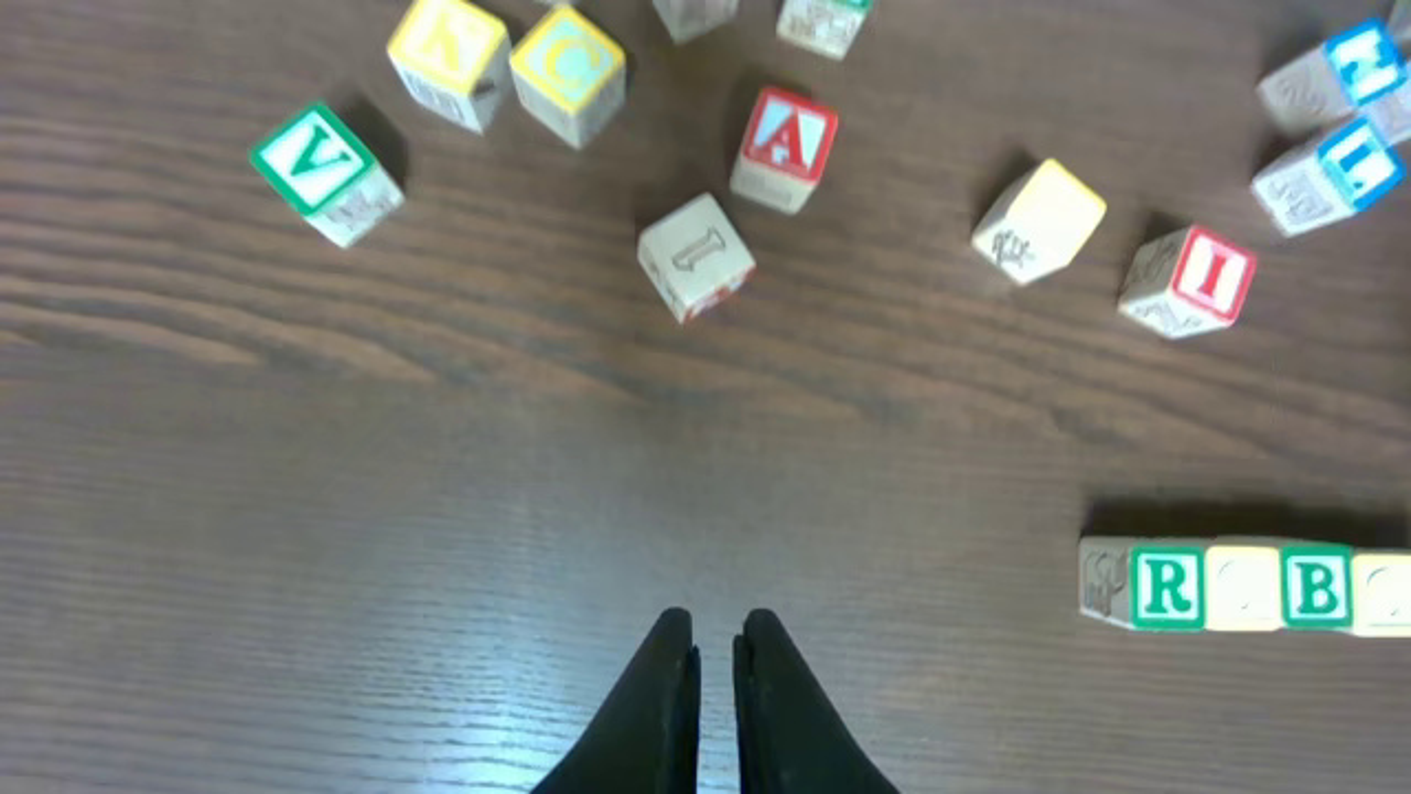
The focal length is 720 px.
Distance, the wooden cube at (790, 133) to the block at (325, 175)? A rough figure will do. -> 16 centimetres
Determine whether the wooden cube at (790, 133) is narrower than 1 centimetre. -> no
